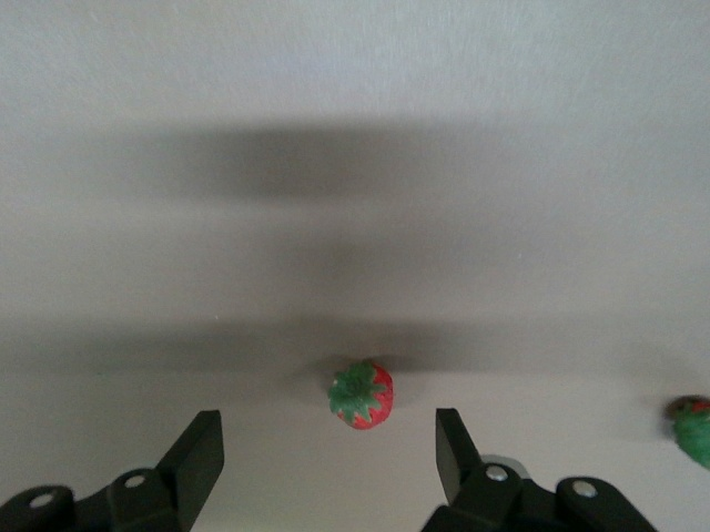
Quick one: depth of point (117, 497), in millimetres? 102mm
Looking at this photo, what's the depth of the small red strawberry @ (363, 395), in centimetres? 20.3cm
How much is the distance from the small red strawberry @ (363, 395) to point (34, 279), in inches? 6.9in
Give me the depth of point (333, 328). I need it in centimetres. 21.5cm
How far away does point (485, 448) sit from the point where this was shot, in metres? 0.238m
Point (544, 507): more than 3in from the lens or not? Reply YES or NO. YES
